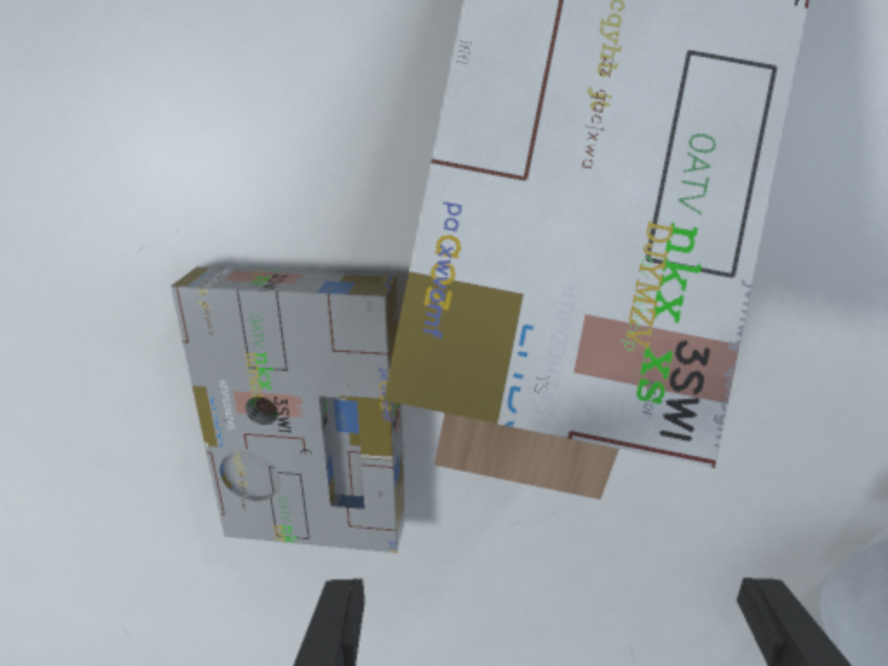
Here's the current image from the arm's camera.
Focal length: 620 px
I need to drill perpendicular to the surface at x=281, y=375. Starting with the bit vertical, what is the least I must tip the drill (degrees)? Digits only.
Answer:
0
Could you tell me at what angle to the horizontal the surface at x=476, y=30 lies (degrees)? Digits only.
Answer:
27
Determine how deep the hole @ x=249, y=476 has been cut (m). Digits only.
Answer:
0.004
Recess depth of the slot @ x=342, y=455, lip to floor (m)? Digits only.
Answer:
0.009
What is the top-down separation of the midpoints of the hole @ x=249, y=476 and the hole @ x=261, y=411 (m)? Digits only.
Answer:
0.040
